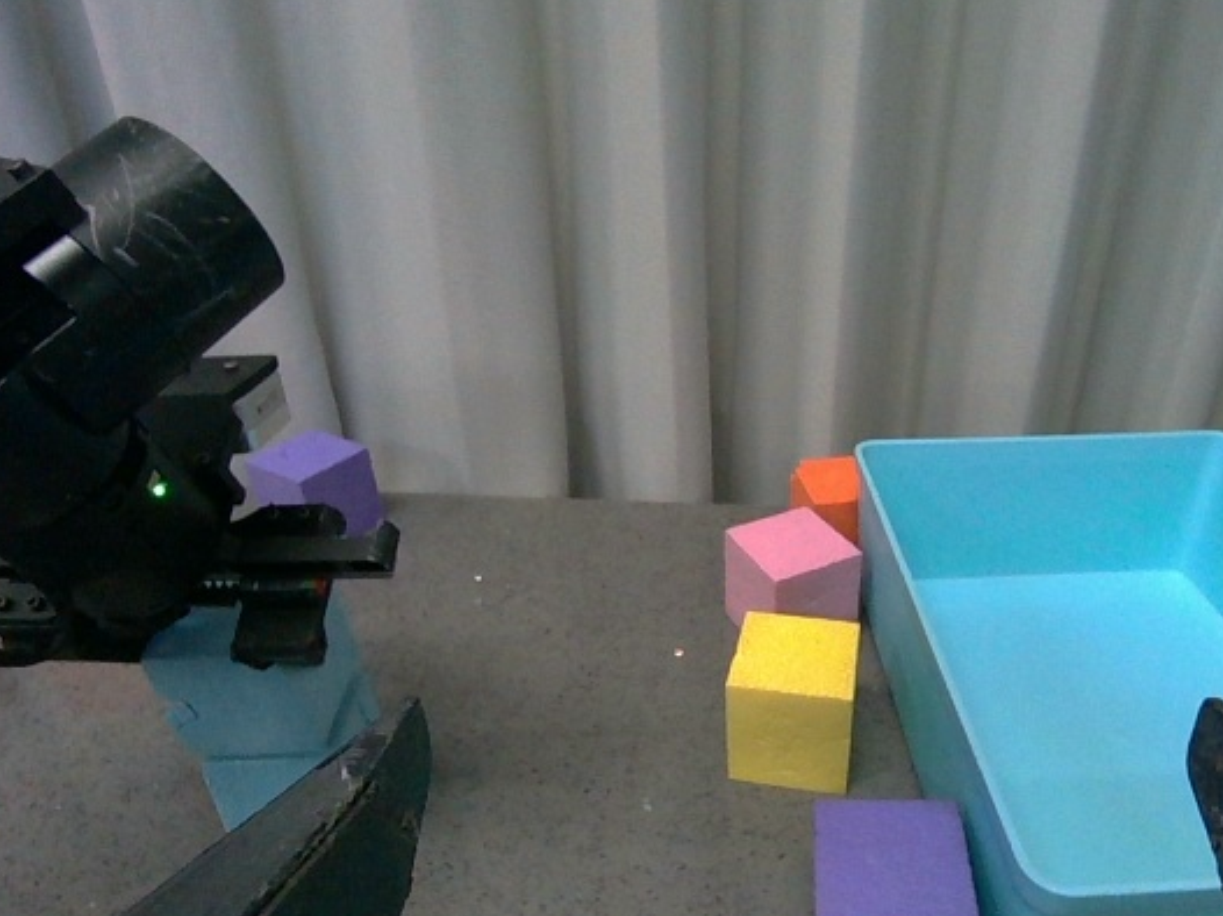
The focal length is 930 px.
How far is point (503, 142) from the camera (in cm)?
58.5
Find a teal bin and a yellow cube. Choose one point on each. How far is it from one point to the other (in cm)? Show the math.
Teal bin: at (1068, 591), depth: about 60.1 cm
Yellow cube: at (794, 673), depth: about 44.1 cm
Difference across the image: about 19.4 cm
Depth difference = 60.1 - 44.1 = 16.0 cm
Straight-line distance = sqrt(difference across the image^2 + depth difference^2) = sqrt(19.4^2 + 16.0^2) = 25.1 cm
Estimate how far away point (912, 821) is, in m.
0.36
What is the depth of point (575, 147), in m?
0.61
